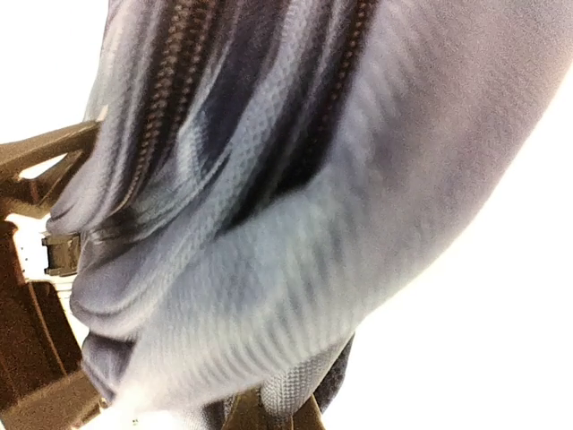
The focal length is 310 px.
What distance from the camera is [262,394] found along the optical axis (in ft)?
0.222

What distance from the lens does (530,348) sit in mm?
82

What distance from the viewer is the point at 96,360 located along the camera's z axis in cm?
7.7

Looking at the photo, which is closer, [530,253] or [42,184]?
[530,253]

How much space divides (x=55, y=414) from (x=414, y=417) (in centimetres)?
15.2

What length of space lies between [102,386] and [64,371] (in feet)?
0.188

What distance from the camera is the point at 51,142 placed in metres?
0.092

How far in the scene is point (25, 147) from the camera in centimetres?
8.7

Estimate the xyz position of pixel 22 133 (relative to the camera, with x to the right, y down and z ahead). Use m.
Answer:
(-0.468, -0.150, 0.412)

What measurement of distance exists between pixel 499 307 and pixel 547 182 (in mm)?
50

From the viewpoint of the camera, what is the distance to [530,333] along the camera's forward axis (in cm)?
8.3

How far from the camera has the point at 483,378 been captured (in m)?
0.096

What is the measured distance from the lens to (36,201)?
0.382 feet

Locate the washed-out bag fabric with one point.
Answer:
[295, 206]

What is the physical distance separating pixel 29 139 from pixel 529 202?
0.620 feet

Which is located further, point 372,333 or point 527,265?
point 372,333

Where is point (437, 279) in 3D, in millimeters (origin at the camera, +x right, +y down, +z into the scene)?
(64, 26, 113)

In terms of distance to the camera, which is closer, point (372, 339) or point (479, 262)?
point (479, 262)
